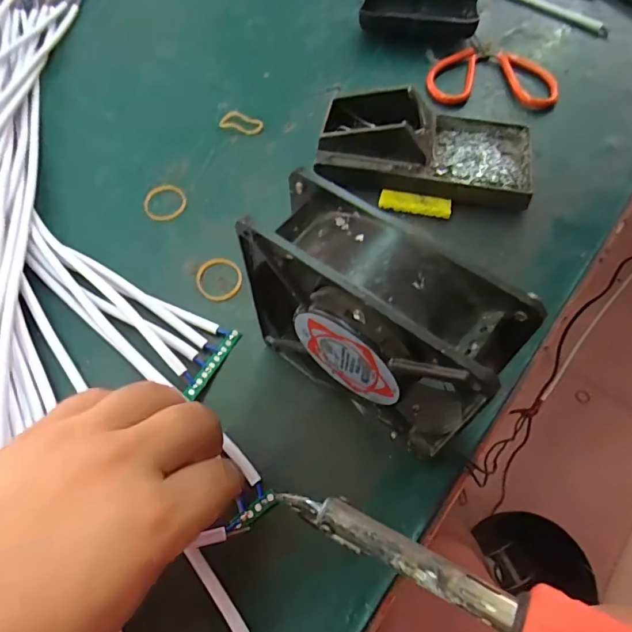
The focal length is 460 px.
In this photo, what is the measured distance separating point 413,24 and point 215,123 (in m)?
0.21

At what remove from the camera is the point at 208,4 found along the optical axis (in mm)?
475

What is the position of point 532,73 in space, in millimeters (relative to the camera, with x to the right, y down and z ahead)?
(198, -222, 418)

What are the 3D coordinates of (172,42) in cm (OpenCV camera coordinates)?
(-13.9, -26.6, 44.4)

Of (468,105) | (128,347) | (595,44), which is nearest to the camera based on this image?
(128,347)

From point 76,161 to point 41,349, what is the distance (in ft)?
0.55

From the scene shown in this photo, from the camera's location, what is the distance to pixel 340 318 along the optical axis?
19.2cm

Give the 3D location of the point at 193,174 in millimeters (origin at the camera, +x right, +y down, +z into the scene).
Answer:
(-97, -112, 361)

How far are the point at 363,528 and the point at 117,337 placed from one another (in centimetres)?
18.2

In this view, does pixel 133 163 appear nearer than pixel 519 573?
Yes

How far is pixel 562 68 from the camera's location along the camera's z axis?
1.410 ft

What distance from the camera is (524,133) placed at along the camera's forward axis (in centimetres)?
36.2

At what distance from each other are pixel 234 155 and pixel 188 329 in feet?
0.54

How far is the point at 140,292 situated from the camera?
0.978 ft

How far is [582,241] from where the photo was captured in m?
0.32

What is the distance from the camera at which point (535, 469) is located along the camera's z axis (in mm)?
1365

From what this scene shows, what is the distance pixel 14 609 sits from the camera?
0.13 meters

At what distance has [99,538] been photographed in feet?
0.47

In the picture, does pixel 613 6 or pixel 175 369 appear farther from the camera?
pixel 613 6

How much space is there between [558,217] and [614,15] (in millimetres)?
299

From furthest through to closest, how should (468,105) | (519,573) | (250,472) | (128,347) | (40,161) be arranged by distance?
(519,573)
(468,105)
(40,161)
(128,347)
(250,472)

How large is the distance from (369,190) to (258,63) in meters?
0.19

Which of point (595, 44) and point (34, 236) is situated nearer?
point (34, 236)
